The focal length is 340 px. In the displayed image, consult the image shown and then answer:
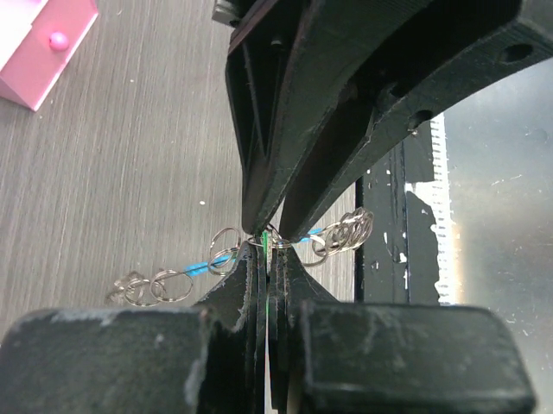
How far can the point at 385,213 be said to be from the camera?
1.437 feet

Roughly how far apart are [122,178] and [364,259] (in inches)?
11.86

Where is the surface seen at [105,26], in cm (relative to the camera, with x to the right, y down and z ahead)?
(-21.2, -22.6, 41.4)

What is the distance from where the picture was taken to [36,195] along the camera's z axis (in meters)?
0.360

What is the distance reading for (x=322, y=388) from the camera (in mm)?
31

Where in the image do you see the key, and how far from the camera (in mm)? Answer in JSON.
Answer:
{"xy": [266, 239], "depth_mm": 144}

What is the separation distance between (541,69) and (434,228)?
349 millimetres

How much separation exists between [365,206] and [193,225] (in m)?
0.214

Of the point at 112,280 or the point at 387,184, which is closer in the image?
the point at 112,280

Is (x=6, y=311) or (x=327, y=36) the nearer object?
(x=327, y=36)

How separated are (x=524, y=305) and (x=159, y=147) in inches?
20.30

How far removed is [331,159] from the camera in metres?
0.130

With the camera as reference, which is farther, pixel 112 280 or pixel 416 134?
pixel 416 134

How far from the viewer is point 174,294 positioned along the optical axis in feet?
1.210

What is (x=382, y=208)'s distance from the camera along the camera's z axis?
43.8 cm

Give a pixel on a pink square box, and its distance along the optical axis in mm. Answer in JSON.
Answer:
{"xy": [47, 44], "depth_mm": 353}

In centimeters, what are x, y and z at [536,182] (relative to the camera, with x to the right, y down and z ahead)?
(38.3, -3.9, 49.7)

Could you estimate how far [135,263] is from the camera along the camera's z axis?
0.367 m

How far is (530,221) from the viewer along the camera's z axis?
481mm
